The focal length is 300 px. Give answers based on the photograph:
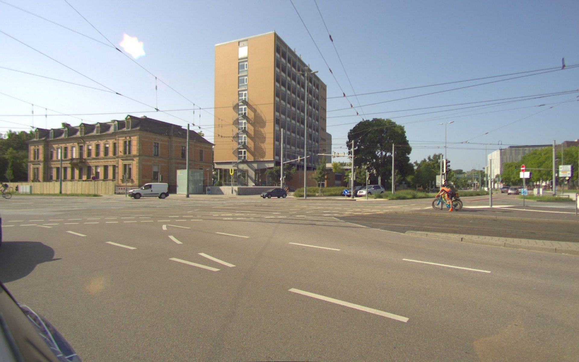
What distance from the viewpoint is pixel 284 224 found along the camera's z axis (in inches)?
487

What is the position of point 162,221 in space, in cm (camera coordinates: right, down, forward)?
(-534, 176, 1310)

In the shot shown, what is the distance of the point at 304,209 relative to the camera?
68.9ft

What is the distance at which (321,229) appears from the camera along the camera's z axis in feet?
36.3

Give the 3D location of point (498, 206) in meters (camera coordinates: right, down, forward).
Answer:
(16.84, 2.03, 23.78)

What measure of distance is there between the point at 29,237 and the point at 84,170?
61077mm

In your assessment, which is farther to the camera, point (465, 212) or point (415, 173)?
point (415, 173)

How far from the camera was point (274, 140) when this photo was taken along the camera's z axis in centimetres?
7367

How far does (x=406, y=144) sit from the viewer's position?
253 ft

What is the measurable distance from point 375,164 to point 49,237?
244 ft

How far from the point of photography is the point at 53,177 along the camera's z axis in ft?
213

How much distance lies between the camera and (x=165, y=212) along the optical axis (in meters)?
17.8

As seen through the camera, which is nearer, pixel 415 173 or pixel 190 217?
pixel 190 217

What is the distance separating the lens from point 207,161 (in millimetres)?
69200

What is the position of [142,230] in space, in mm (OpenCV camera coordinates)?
(-4737, 1650, 10031)

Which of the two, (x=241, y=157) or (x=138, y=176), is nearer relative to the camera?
(x=138, y=176)

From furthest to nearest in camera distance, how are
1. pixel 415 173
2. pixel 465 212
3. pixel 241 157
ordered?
pixel 415 173
pixel 241 157
pixel 465 212

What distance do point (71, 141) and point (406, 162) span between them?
76.7 metres

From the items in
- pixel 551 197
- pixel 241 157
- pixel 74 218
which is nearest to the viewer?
pixel 74 218

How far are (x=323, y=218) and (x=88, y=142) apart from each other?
6161cm

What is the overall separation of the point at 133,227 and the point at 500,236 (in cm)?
1263

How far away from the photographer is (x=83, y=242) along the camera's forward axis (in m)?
7.72

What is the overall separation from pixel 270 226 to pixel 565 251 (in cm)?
852
